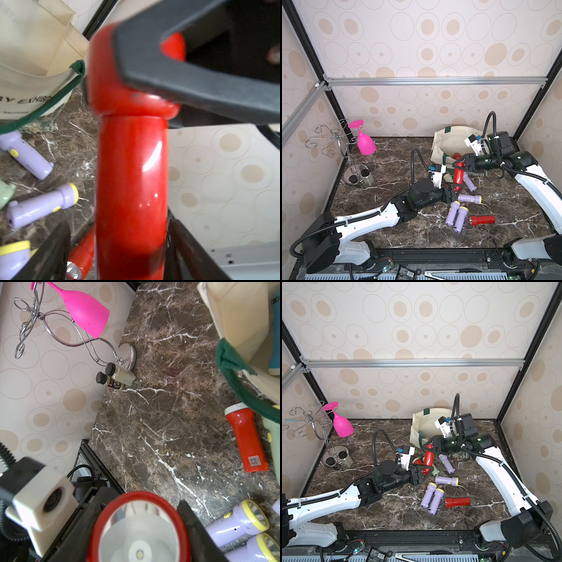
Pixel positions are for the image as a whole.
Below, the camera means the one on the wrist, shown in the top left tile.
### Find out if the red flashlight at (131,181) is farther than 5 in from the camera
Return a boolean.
False

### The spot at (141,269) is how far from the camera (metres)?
0.070 m

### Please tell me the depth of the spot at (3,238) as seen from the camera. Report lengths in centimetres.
21.7 cm

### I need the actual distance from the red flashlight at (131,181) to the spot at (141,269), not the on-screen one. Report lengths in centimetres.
3.8 cm

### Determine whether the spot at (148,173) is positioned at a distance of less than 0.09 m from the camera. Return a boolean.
True

